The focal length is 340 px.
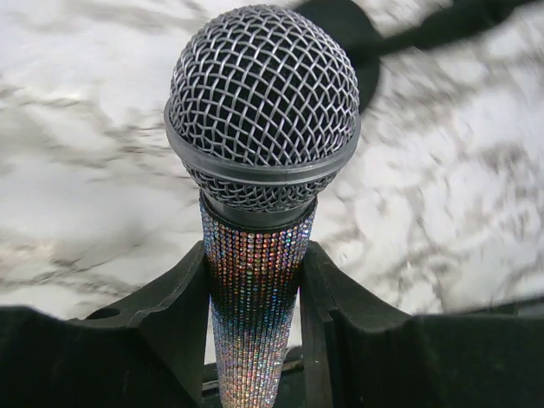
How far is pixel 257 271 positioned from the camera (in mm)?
107

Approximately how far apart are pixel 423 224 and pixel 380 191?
0.078m

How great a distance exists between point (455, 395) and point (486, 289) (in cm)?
51.6

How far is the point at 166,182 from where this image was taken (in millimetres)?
255

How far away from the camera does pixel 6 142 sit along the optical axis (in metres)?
0.210

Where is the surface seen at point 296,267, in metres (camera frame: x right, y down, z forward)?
(0.008, 0.021, 0.115)

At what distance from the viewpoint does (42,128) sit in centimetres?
21.6

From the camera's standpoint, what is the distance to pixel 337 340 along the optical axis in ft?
0.199

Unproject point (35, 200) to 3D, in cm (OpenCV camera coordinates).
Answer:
(-15.5, -0.2, 22.1)

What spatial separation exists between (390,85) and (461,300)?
0.294m

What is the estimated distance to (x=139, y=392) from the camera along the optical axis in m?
0.061

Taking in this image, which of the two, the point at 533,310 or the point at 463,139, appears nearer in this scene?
the point at 463,139

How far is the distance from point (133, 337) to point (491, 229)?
0.491 metres

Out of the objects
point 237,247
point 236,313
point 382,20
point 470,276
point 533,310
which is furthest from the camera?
point 533,310

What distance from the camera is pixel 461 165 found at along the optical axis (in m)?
0.389

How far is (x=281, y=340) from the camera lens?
5.61 inches

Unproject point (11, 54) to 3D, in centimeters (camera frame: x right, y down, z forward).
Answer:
(-15.6, -9.0, 20.4)

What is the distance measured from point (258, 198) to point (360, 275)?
0.295 metres

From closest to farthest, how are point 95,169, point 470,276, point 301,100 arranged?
point 301,100 < point 95,169 < point 470,276

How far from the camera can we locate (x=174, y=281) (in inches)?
3.77

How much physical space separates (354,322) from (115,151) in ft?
0.731

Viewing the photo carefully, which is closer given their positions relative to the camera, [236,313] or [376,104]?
[236,313]

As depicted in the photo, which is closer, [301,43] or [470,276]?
[301,43]
